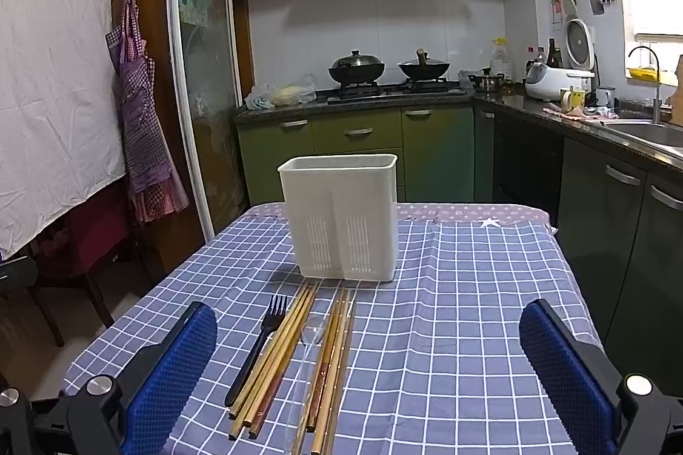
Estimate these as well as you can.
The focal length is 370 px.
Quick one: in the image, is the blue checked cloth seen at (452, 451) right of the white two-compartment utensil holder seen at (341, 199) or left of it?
right
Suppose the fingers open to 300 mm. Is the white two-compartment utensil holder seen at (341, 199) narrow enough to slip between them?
yes
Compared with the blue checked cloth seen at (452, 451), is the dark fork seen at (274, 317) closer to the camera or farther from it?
farther
